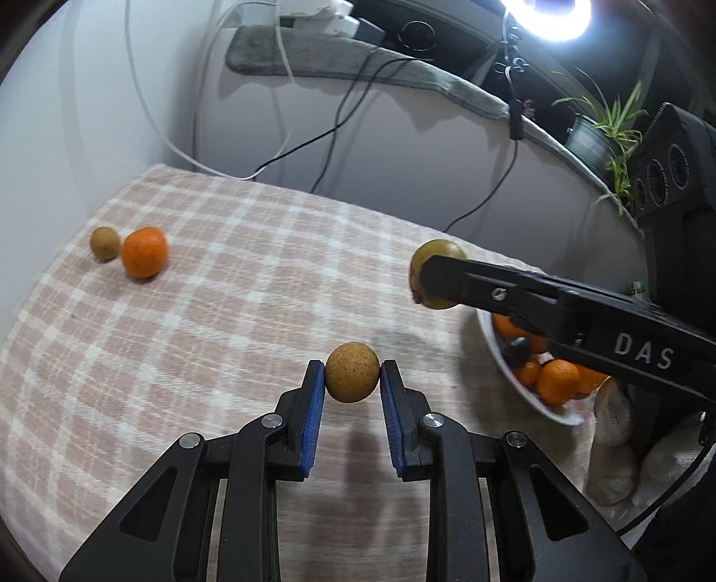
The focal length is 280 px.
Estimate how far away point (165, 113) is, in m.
0.244
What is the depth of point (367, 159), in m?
0.398
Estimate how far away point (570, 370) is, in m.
0.156
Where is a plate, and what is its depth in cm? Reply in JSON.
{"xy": [575, 413], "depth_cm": 15.9}
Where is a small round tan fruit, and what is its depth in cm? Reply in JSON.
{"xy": [351, 364], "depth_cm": 11.3}
